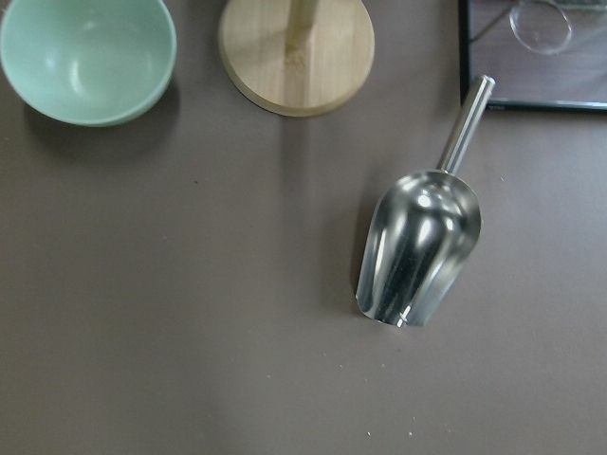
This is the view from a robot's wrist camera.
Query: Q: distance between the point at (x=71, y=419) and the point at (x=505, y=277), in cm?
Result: ~41.6cm
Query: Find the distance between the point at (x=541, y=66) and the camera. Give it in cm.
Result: It's roughly 44.3cm from the lens.
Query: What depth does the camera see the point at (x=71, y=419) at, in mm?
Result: It's roughly 374mm from the lens.
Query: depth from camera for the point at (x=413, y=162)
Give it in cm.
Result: That's 42.9cm.
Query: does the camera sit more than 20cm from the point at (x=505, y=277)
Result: yes
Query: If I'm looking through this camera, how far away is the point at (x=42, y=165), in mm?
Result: The depth is 389mm.
